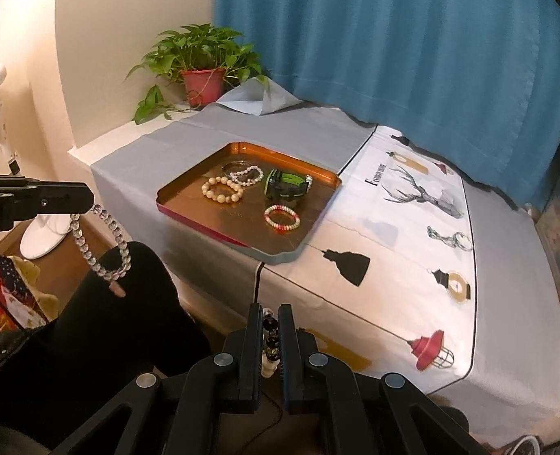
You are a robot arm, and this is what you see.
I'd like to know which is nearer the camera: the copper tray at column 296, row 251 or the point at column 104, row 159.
copper tray at column 296, row 251
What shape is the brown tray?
The brown tray is rectangular.
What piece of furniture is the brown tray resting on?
a table
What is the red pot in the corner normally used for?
holding a plant
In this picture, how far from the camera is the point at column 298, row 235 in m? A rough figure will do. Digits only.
0.36
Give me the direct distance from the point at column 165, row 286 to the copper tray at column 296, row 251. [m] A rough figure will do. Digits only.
0.21
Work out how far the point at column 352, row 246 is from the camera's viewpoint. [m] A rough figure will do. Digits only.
0.35
